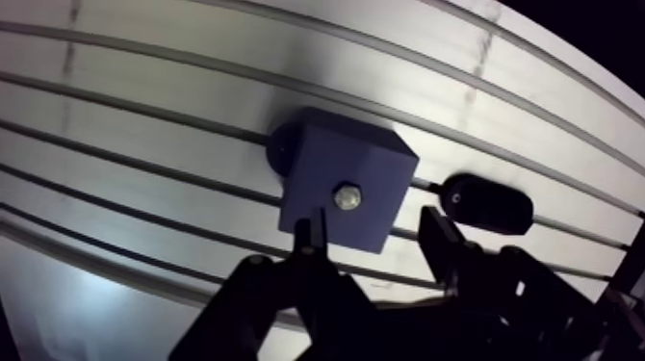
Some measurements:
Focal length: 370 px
Query: I want to know how far point (195, 44) is from point (323, 155).
(A) 13.8 cm (B) 29.8 cm (C) 64.4 cm (D) 6.4 cm
Result: A
Query: Which is closer to the camera if you compare the silvery hex-headed bolt at pixel (348, 198) and point (159, 294)?
(A) point (159, 294) (B) the silvery hex-headed bolt at pixel (348, 198)
Result: B
Query: What depth does the camera see the blue block at pixel (331, 158) at?
(A) 22.9 cm (B) 11.0 cm (C) 5.3 cm (D) 2.6 cm
Result: A
Query: Is point (143, 162) or is point (195, 44) the farther one from the camera?
(A) point (195, 44) (B) point (143, 162)
Result: B
Query: Let me know the depth of point (128, 32).
(A) 25.3 cm (B) 113.9 cm (C) 53.7 cm (D) 12.0 cm
Result: A
Query: Figure out whether point (323, 155) or point (439, 57) is nearer the camera.
(A) point (439, 57) (B) point (323, 155)
Result: B
